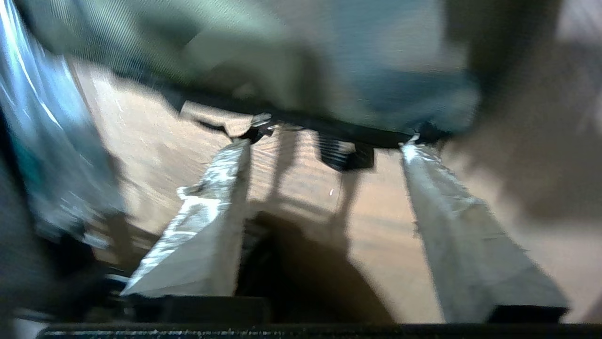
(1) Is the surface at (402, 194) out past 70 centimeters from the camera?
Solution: no
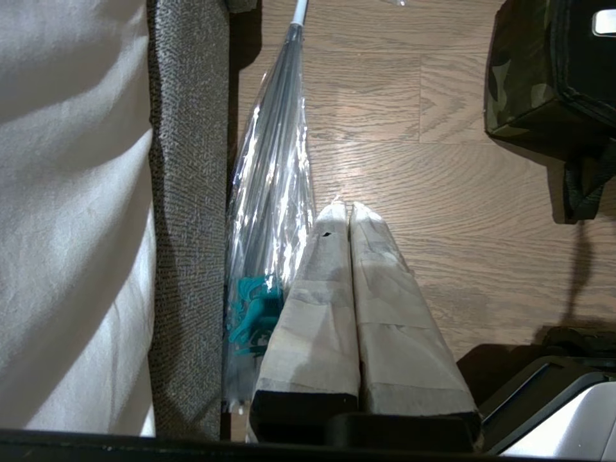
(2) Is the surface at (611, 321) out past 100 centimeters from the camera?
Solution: no
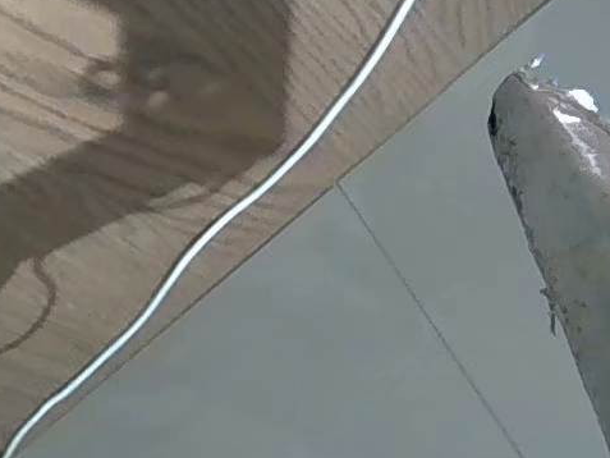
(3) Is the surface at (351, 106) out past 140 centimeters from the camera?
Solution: no
